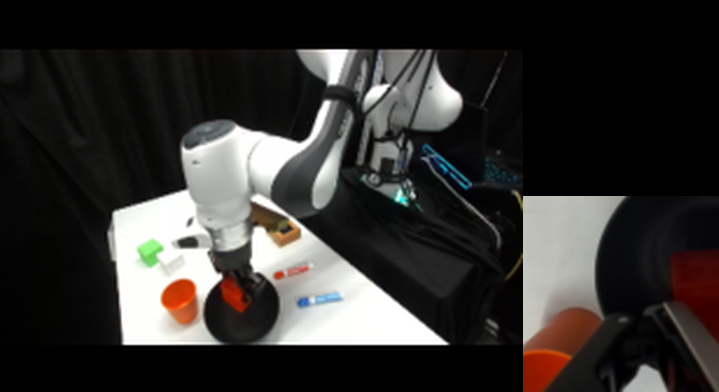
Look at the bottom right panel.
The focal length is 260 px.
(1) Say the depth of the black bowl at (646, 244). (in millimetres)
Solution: About 230 mm from the camera.
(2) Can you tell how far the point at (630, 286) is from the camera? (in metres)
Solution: It's roughly 0.228 m from the lens.
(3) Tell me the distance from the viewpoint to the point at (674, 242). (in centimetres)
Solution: It's roughly 23.2 cm from the lens.
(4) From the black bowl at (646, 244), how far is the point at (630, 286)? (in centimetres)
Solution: Somewhere around 3.9 cm.
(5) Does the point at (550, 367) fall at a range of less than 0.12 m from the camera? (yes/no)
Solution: no
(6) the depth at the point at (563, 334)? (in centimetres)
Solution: 23.0 cm from the camera.
